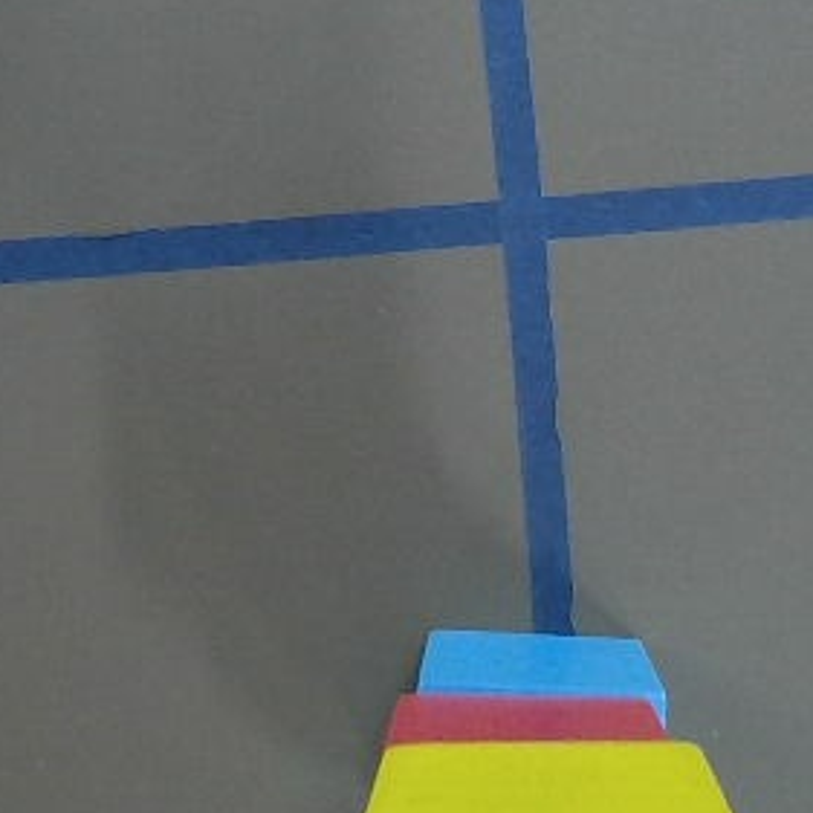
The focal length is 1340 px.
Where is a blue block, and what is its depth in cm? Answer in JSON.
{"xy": [467, 663], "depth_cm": 28.6}
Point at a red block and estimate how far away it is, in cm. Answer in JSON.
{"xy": [426, 716], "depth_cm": 24.9}
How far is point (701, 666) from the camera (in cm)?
31.6
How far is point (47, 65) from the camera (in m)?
0.309
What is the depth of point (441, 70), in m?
0.310
